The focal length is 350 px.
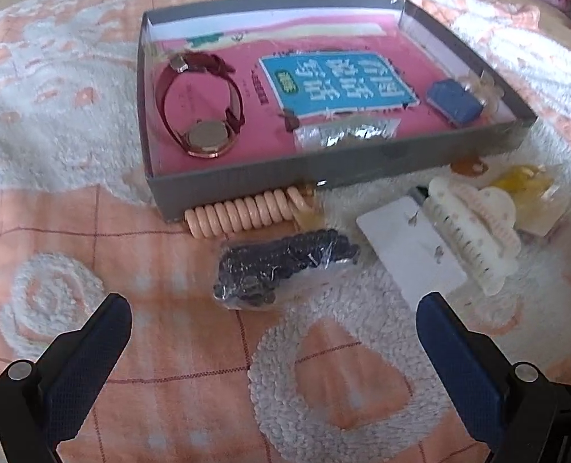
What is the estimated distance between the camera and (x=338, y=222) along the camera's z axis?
205 mm

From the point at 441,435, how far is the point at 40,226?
254mm

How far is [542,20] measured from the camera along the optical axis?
52.7 centimetres

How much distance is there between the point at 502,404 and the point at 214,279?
145 millimetres

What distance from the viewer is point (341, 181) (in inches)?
8.43

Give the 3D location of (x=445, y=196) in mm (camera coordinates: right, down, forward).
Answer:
(94, -19, 190)

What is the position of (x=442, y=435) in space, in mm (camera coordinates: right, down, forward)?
(81, 107, 146)

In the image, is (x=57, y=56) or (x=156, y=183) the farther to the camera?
(x=57, y=56)

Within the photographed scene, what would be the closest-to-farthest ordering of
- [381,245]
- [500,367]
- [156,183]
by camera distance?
[500,367], [156,183], [381,245]

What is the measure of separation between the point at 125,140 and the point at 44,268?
11.2 cm

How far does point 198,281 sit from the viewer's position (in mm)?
176

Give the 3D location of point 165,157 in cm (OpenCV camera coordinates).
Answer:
(-7.8, -4.8, 21.6)

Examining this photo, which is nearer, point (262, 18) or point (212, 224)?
point (212, 224)

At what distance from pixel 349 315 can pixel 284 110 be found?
15.6 cm

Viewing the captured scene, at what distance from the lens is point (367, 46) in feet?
1.05

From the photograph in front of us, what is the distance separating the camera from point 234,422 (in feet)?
0.46

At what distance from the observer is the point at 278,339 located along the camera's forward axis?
16.4cm

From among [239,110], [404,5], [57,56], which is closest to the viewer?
[239,110]

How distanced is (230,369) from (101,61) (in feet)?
0.99

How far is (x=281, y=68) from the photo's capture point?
27.5 cm

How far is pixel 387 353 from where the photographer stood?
6.50 inches

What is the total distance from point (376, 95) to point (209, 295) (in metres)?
0.21
